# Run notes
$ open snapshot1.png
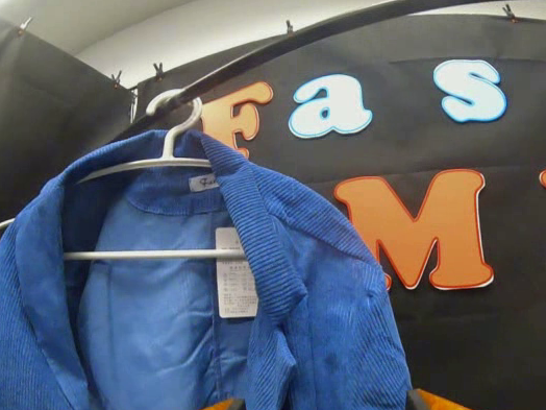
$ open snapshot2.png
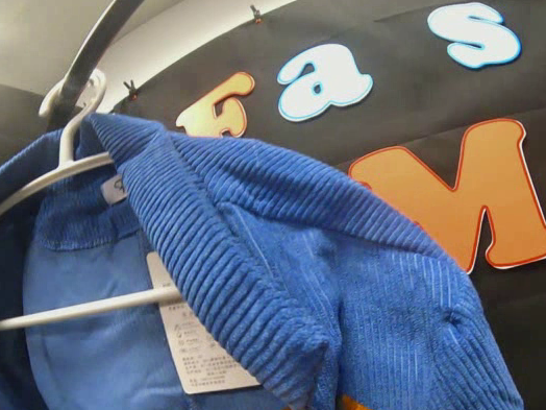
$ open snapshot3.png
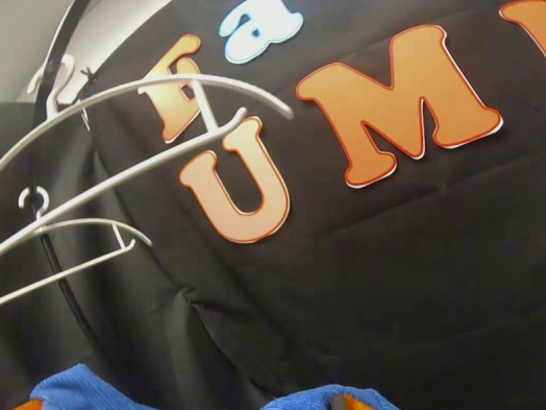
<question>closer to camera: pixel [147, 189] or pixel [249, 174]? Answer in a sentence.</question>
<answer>That's pixel [249, 174].</answer>
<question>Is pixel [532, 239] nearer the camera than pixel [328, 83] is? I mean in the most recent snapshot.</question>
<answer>Yes</answer>
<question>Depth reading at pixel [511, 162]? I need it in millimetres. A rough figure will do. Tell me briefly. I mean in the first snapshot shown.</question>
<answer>645 millimetres, roughly.</answer>
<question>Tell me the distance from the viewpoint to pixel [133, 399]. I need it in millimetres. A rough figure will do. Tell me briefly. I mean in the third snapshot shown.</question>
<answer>Close to 676 millimetres.</answer>
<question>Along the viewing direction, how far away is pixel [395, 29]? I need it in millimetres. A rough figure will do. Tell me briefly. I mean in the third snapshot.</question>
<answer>Estimated at 591 millimetres.</answer>
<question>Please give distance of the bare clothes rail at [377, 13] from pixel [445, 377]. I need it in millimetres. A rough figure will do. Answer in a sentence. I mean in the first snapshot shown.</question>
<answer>My estimate is 805 millimetres.</answer>
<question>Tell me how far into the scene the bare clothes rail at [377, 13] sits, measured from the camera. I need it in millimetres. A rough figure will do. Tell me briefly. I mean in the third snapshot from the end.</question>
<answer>Maybe 202 millimetres.</answer>
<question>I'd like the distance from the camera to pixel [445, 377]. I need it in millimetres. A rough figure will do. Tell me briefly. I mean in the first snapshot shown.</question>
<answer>600 millimetres from the camera.</answer>
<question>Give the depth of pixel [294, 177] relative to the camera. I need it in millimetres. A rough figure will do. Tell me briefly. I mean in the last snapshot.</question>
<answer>Approximately 767 millimetres.</answer>
